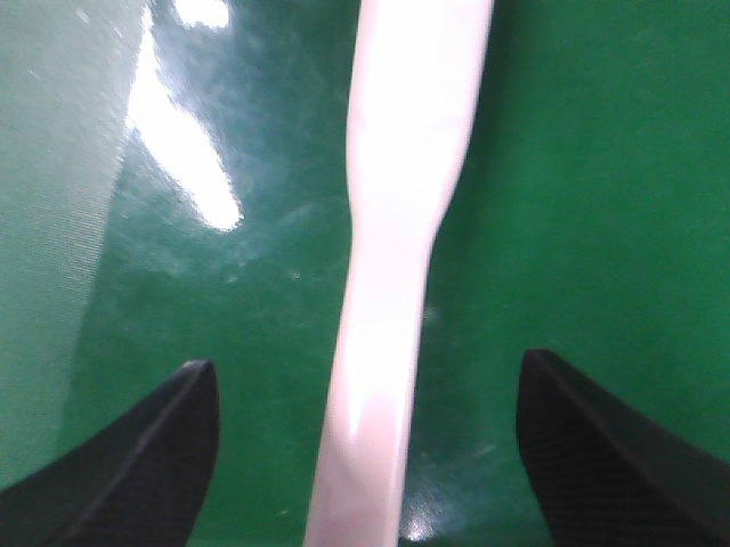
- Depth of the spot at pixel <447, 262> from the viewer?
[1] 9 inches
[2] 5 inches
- 1
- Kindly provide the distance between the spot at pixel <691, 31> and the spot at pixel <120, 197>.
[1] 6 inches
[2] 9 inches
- 2
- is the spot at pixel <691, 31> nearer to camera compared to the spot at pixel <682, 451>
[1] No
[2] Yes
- 1
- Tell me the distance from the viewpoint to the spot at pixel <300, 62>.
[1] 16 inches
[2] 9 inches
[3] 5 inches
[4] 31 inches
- 2
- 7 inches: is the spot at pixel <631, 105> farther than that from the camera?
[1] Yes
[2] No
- 1
